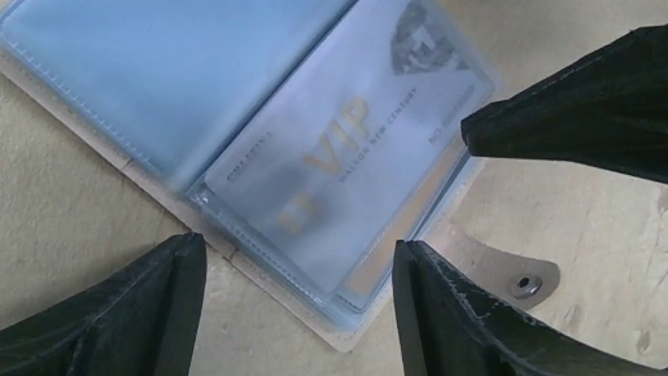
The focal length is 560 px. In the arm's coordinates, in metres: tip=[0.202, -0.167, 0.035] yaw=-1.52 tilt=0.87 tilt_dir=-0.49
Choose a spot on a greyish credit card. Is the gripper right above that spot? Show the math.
Greyish credit card: at (317, 174)
Where the gripper would land: (274, 236)
Gap right in the picture ≈ 0.015 m
Gap up in the picture ≈ 0.017 m
Picture right, in the arm's axes = (cos(yaw), sin(yaw)) = (cos(-1.52), sin(-1.52)) = (0.051, -0.999)
Picture up, in the arm's axes = (-sin(yaw), cos(yaw)) = (0.999, 0.051)
Move = gap right × picture right + gap up × picture up = 0.015 × (0.051, -0.999) + 0.017 × (0.999, 0.051) = (0.018, -0.014) m
New position = tip + move = (0.202, -0.167) + (0.018, -0.014) = (0.220, -0.181) m
Length of the move = √(0.018² + (-0.014)²) = 0.023 m
Lined up (within 0.02 m)? 0.023 ≥ 0.02, so no
